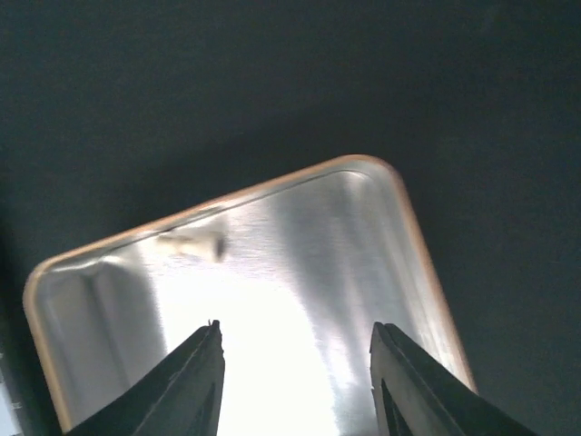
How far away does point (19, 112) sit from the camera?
225 millimetres

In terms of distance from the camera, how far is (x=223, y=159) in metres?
0.21

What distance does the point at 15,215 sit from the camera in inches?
8.87

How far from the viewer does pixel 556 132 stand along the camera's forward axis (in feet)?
0.65

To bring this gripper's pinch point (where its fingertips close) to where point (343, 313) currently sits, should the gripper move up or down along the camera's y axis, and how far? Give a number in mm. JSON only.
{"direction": "down", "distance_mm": 22}

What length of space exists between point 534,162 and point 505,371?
12.1 centimetres

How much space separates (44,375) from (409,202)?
0.802ft

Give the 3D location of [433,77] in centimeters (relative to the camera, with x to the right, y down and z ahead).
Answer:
(8.5, -8.2, 20.4)

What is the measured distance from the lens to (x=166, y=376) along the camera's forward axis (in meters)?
0.06

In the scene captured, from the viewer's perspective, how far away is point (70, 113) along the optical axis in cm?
22.2

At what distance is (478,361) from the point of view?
0.20m

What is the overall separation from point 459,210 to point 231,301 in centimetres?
14.3

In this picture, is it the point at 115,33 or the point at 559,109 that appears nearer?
the point at 559,109

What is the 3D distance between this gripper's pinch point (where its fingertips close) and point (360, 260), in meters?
0.12

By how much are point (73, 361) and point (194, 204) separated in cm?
12.4

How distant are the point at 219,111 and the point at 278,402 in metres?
0.18

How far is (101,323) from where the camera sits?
22.0 centimetres

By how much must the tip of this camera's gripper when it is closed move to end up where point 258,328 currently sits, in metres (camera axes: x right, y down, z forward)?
(-0.020, 0.032, 0.115)

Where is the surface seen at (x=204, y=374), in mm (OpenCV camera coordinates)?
(-18, 34, 77)

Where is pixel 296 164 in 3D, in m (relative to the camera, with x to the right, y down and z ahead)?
(0.006, -0.032, 0.210)

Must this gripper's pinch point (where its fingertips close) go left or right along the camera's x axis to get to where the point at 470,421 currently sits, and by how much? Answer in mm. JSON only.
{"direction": "right", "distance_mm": 24}

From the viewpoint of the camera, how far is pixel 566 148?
0.20 metres

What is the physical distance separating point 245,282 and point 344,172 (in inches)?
3.41
